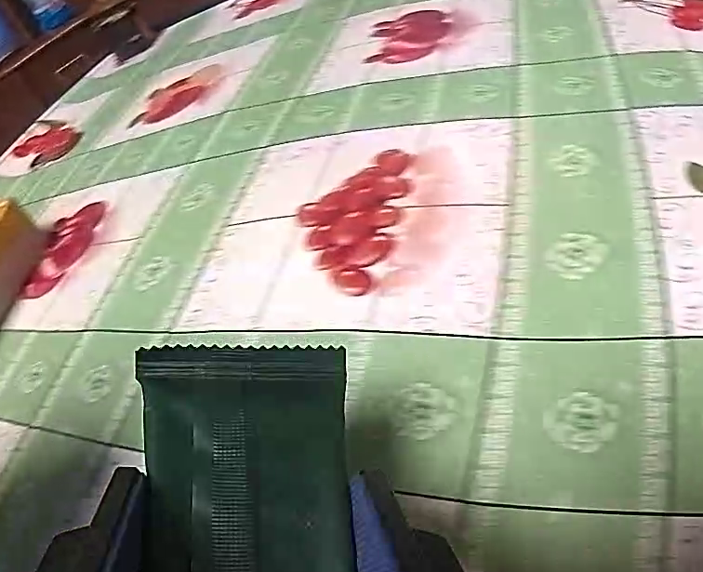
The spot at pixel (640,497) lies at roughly 13.7 cm from the camera.
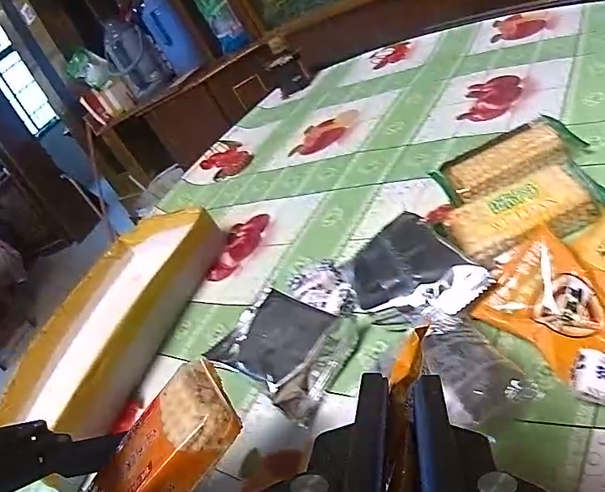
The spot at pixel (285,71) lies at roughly 76.3 cm from the camera.
